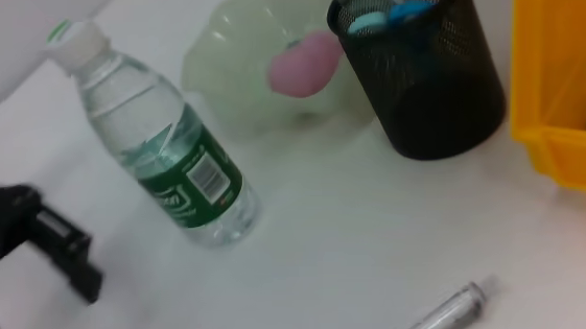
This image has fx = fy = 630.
<question>If the bottle at [149, 130] slid sideways at a constant speed, which way, left or right, would get it out of the photo later?</question>
<answer>right</answer>
<question>Viewed in portrait after a clockwise quarter-turn, does the bottle at [149, 130] lie toward the bottom or top?</question>
<answer>top</answer>
